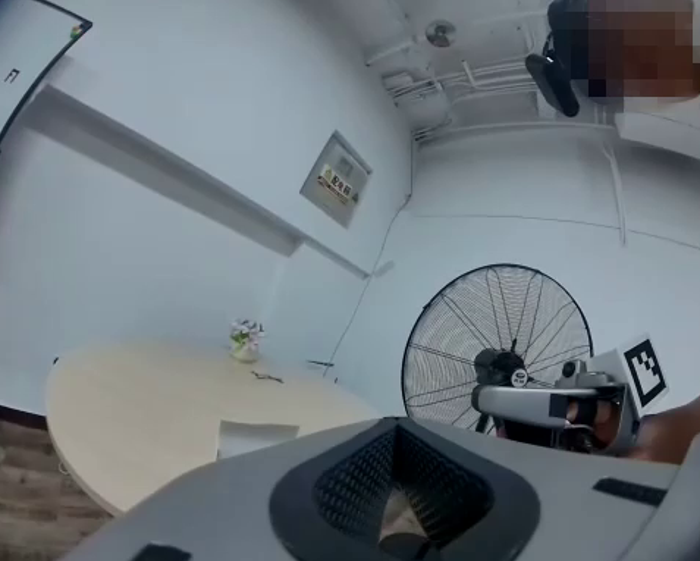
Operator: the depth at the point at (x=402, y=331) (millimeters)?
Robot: About 1639 mm.
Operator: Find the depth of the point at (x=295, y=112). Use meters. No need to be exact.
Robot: I'd say 1.27 m.
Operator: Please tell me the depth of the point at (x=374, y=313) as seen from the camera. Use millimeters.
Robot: 1860 mm.
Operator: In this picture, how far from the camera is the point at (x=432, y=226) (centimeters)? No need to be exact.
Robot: It's about 179 cm away.
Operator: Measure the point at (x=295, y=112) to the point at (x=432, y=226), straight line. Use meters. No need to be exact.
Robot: About 1.33 m.
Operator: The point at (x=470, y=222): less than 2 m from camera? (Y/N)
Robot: Y
